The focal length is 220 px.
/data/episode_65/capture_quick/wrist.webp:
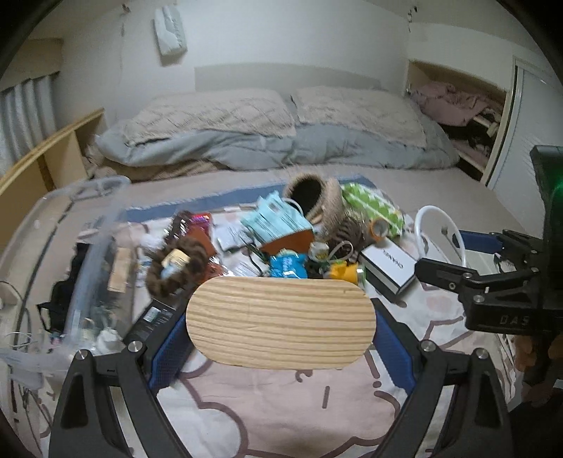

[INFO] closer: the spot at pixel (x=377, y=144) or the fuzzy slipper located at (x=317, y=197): the fuzzy slipper located at (x=317, y=197)
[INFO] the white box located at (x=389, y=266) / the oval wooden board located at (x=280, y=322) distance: 35.3cm
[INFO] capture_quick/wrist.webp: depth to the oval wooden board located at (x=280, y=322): 8.7cm
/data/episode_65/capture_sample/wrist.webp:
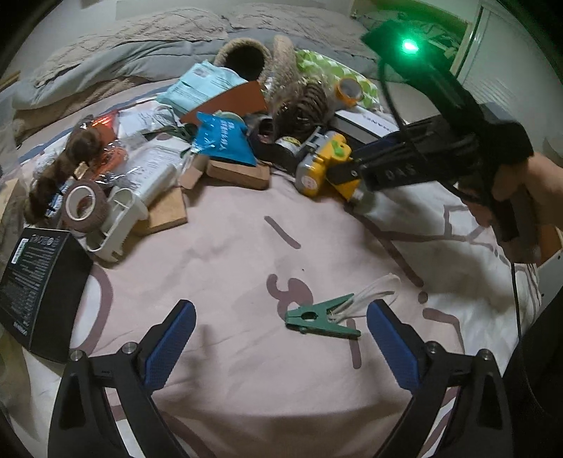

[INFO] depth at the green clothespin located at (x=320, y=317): 13.4cm
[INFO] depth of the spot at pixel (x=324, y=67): 27.5cm
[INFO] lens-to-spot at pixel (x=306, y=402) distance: 10.6cm
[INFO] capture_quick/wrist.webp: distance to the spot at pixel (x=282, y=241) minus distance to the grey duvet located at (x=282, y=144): -32.5cm
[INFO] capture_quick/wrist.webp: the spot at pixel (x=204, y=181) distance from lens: 68.4cm
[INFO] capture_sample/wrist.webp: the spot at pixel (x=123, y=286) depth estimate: 13.1cm
